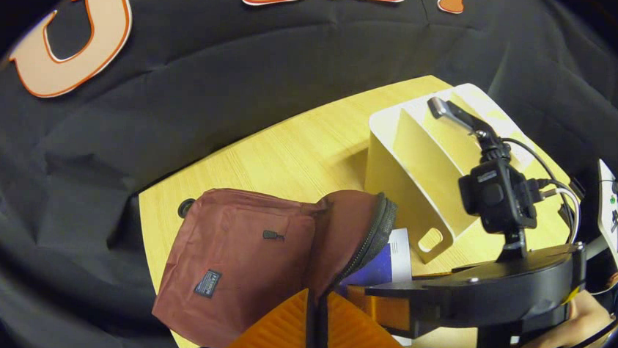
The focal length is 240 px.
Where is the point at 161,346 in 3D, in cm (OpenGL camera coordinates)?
(-38.9, -48.5, -35.2)

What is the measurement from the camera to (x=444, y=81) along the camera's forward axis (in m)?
0.834

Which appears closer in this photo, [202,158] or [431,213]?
[431,213]

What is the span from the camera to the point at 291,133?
1.981ft

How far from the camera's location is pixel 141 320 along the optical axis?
0.379m

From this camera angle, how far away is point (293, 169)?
0.527 m

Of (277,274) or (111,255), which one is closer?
(277,274)

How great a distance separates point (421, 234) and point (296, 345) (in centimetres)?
32.4

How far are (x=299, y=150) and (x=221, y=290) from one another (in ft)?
1.278

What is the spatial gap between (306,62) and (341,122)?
8.36 inches

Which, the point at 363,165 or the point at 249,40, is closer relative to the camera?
the point at 249,40

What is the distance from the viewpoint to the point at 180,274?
0.295m

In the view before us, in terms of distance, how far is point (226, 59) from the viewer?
0.363 m

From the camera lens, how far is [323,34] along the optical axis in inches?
16.17

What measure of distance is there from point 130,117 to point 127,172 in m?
0.166

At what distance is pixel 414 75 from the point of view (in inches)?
28.45

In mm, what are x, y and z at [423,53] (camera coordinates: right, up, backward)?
(366, 460, -607)
